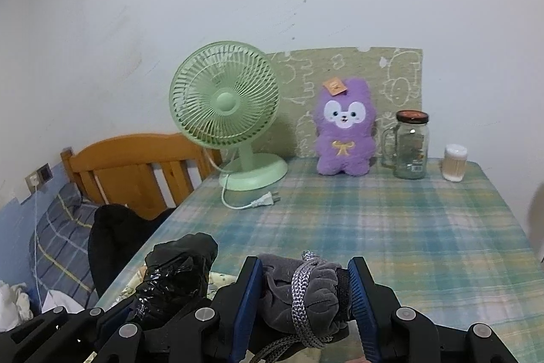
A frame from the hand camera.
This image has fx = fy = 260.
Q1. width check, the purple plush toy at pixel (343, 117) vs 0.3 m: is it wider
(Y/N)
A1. N

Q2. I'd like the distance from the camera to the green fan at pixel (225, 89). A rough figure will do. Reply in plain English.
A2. From where the picture was taken, the green fan at pixel (225, 89) is about 0.43 m away.

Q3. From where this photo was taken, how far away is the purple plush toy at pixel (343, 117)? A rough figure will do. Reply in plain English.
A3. The distance between the lens and the purple plush toy at pixel (343, 117) is 0.54 m.

